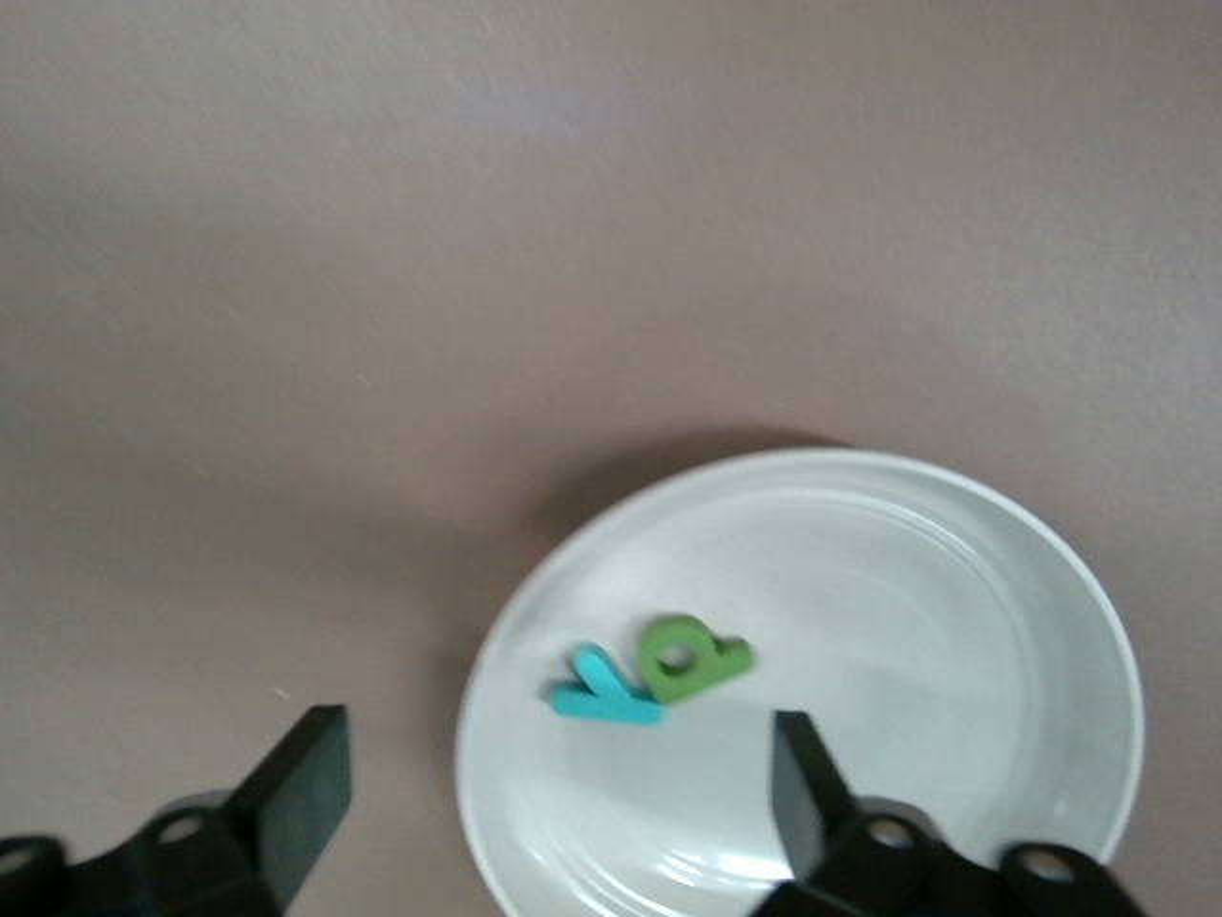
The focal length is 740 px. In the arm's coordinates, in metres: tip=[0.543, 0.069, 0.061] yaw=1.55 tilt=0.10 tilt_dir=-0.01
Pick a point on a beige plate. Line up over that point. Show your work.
Beige plate: at (993, 575)
Going straight down, the gripper lands at: (576, 625)
Offset right in the picture ≈ 0.121 m
Offset up in the picture ≈ 0.015 m
Picture right, in the arm's axes = (cos(yaw), sin(yaw)) = (cos(1.55), sin(1.55)) = (0.021, 1.000)
Picture up, in the arm's axes = (-sin(yaw), cos(yaw)) = (-1.000, 0.021)
Move = offset right × picture right + offset up × picture up = 0.121 × (0.021, 1.000) + 0.015 × (-1.000, 0.021) = (-0.012, 0.121) m
Goal = tip + move = (0.543, 0.069) + (-0.012, 0.121) = (0.531, 0.190) m
Length of the move = √((-0.012)² + 0.121²) = 0.122 m
Already lined up (within 0.02 m)? 0.122 ≥ 0.02, so no
